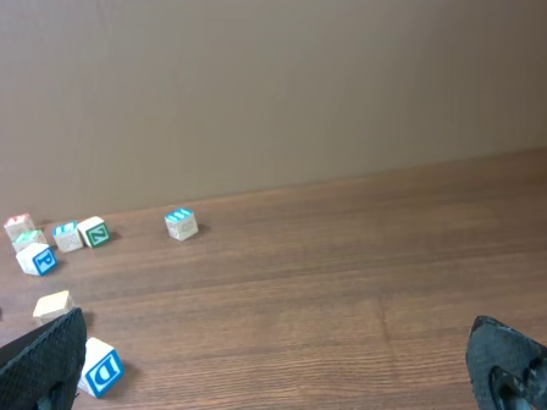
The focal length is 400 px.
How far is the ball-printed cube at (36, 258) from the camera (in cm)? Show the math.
Real size ~ 4.0 cm
Edge pixels: (30, 246), (44, 273)
Size in pixels = sqrt((44 - 30)**2 + (273 - 246)**2) = 30 px
Distance = focal length * real size / size in pixels = 400 * 4.0 / 30 = 53.3 cm
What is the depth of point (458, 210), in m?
0.489
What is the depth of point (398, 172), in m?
0.616
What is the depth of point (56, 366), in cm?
8.3
